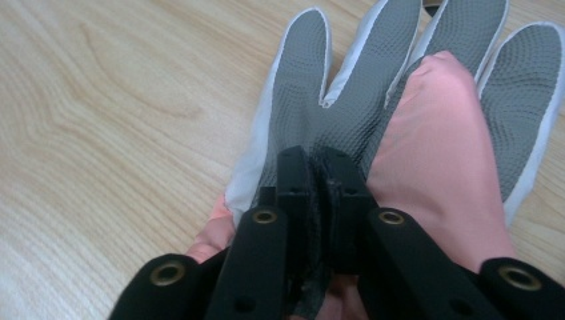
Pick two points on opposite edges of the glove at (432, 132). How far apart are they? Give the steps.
Real size ≈ 10.0 cm
Endpoints: (254, 126), (548, 136)
Size in pixels = √((548 − 254)² + (136 − 126)²) = 294 px
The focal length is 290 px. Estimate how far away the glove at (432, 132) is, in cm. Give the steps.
Distance = focal length × real size / size in pixels = 290 × 10.0 / 294 = 9.9 cm
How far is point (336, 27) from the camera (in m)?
0.171
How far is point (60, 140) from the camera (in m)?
0.130
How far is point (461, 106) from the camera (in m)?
0.095
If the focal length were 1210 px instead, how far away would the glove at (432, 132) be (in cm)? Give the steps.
Distance = focal length × real size / size in pixels = 1210 × 10.0 / 294 = 41.2 cm
